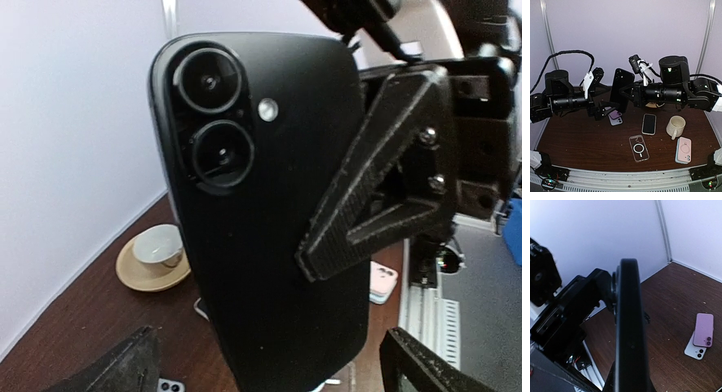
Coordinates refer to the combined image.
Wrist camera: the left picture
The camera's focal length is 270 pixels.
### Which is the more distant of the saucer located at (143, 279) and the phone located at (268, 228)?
saucer

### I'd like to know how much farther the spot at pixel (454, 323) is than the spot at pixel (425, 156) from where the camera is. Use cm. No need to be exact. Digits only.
32

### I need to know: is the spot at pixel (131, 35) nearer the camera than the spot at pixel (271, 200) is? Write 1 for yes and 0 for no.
0

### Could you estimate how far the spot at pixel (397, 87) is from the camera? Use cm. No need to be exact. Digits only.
9

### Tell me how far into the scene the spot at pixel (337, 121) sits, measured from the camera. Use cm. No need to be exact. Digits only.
8

